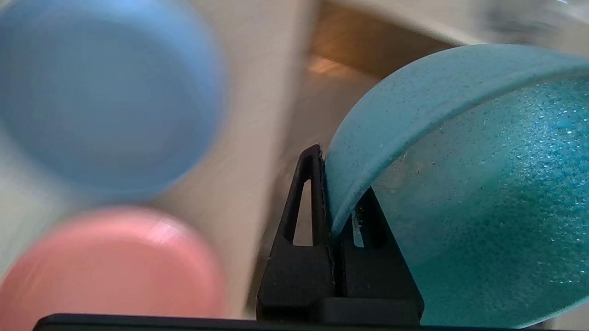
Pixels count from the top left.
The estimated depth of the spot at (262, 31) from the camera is 0.332 m.
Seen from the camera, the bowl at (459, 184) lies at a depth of 0.169 m.
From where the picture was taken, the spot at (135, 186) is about 0.296 m away.
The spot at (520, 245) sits 0.161 m from the camera.
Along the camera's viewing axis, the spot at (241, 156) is 0.330 m out.
